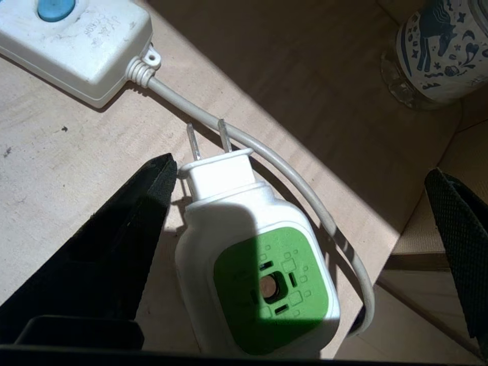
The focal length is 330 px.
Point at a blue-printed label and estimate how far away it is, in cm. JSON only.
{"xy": [451, 59], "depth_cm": 20.7}
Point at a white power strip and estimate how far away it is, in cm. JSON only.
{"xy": [73, 39], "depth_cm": 15.5}
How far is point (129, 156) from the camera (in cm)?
18.3
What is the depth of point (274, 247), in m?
0.109
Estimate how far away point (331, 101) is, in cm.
24.2
